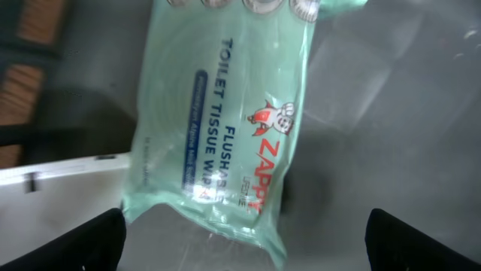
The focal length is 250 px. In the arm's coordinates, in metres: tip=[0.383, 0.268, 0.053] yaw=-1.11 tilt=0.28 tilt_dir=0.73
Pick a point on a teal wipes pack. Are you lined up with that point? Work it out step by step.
Teal wipes pack: pixel (222, 81)
Spot straight below the gripper: (239, 217)
Offset right in the picture ≈ -0.006 m
Offset up in the picture ≈ 0.053 m
Picture right, in the arm's axes = (cos(yaw), sin(yaw)) = (cos(-1.11), sin(-1.11)) = (0.445, -0.896)
Picture up, in the arm's axes = (-sin(yaw), cos(yaw)) = (0.896, 0.445)
Move = offset right × picture right + offset up × picture up = -0.006 × (0.445, -0.896) + 0.053 × (0.896, 0.445) = (0.045, 0.029) m
New position = tip + move = (0.383, 0.268) + (0.045, 0.029) = (0.428, 0.297) m
Distance to move = √(0.045² + 0.029²) = 0.054 m
Lined up (within 0.02 m)? 0.054 ≥ 0.02, so no
